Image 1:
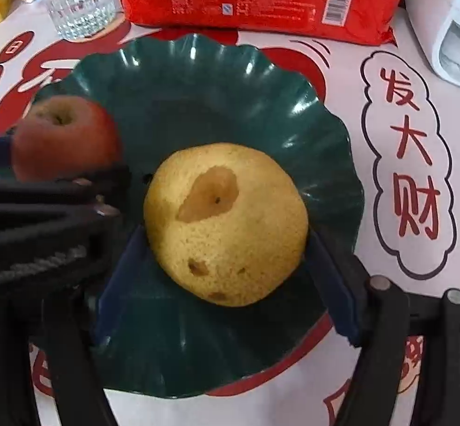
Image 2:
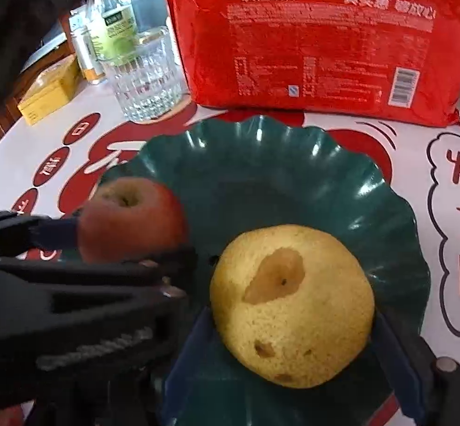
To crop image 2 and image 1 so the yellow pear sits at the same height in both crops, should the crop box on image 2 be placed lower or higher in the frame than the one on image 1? lower
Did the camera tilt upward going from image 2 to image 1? no
